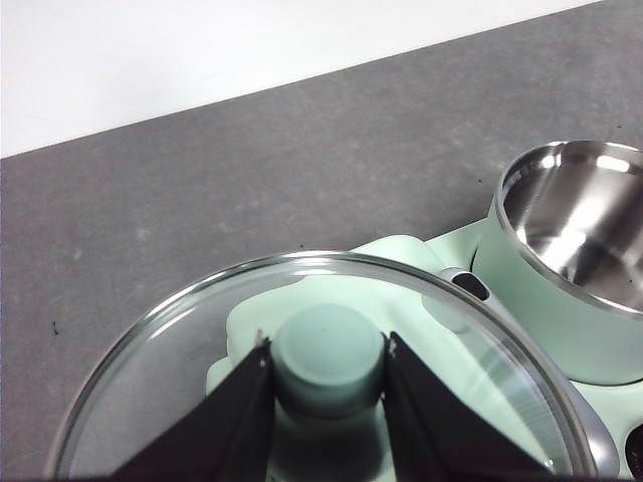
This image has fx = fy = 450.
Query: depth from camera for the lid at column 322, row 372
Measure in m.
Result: 0.107 m from the camera.
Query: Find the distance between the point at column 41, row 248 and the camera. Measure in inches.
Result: Roughly 18.0 in from the viewpoint.
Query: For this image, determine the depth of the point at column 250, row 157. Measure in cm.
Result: It's about 55.3 cm away.
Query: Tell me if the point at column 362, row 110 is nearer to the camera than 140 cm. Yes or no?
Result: yes
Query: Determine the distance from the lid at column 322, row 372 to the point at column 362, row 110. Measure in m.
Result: About 0.549 m apart.
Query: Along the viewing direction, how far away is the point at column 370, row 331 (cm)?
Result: Somewhere near 11.6 cm.
